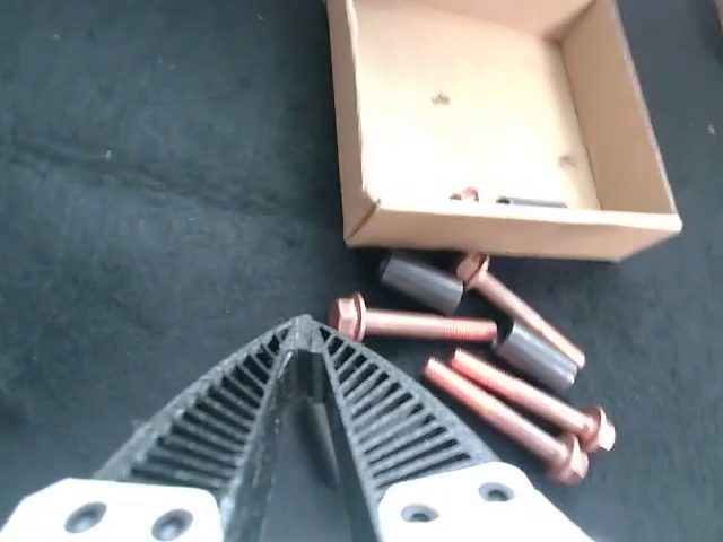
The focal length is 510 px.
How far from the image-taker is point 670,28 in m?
0.366

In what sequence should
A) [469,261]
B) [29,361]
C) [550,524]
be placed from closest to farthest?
[550,524] < [29,361] < [469,261]

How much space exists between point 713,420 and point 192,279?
247 millimetres

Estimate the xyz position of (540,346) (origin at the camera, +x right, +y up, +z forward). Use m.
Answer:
(0.076, -0.033, 0.205)

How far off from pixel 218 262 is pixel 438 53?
169 millimetres

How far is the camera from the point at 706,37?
37.7cm

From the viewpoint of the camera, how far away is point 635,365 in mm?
241

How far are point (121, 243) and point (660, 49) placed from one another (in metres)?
0.365

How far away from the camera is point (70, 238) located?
184 millimetres

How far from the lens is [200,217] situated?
20.2 cm

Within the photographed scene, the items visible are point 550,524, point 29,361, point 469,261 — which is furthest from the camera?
point 469,261

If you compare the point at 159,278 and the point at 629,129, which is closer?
the point at 159,278

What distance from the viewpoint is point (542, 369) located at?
0.670 feet

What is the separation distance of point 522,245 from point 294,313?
10.6 centimetres

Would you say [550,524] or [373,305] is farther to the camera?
[373,305]

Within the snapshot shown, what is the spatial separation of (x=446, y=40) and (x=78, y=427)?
25.3 cm

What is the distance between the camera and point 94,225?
7.42 inches

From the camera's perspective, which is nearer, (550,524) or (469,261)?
(550,524)

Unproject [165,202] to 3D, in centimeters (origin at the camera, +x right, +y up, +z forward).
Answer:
(-7.2, 2.4, 20.0)

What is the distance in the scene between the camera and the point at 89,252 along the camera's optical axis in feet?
0.604

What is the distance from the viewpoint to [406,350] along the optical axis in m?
0.206

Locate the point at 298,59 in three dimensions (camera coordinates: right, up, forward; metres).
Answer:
(-0.025, 0.099, 0.249)

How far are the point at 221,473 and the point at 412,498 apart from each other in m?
0.031
